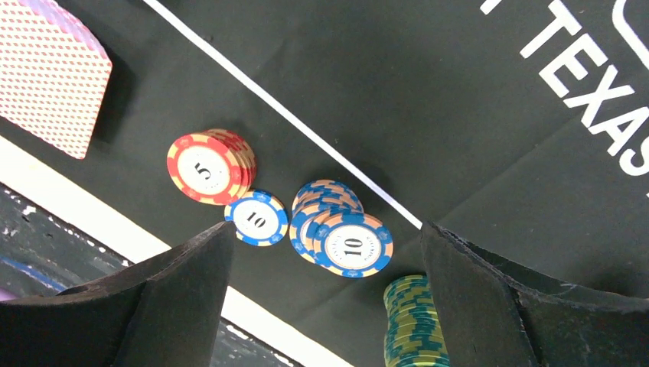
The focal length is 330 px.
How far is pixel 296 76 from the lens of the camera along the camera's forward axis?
0.163m

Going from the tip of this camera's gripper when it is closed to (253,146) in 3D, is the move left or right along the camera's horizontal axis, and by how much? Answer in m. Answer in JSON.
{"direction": "left", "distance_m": 0.041}

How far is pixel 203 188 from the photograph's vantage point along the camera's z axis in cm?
17.6

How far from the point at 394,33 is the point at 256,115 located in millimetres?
79

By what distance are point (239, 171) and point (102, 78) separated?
0.077m

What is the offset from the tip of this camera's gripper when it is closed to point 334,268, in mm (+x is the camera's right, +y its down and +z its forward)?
(4, 16, 27)

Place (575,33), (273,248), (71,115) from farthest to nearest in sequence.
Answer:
(273,248) → (71,115) → (575,33)

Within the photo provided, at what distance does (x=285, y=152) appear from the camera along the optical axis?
7.21 inches

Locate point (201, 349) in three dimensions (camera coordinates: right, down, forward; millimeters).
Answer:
(-43, 53, 109)

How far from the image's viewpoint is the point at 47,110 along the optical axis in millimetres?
167

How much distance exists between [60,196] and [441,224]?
244mm

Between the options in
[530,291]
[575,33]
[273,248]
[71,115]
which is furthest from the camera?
[273,248]

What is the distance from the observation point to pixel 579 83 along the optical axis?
14.9cm

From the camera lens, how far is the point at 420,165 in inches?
6.99

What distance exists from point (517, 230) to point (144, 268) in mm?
187

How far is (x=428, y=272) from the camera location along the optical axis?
5.49 inches

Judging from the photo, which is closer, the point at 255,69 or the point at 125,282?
the point at 125,282

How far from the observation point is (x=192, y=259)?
0.332 ft

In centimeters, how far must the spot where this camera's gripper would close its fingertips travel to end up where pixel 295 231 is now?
3.1

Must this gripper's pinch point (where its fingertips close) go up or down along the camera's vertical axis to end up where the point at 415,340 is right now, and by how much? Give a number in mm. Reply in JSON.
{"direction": "down", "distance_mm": 53}

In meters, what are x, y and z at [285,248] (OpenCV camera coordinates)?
(-0.030, 0.040, 0.216)

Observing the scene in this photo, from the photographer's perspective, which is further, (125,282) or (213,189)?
(213,189)

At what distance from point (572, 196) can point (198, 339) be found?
0.190 meters

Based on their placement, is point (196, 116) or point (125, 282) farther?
point (196, 116)

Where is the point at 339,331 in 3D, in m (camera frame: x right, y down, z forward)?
(0.007, 0.108, 0.249)

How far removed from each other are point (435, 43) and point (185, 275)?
0.451 feet

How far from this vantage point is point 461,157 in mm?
173
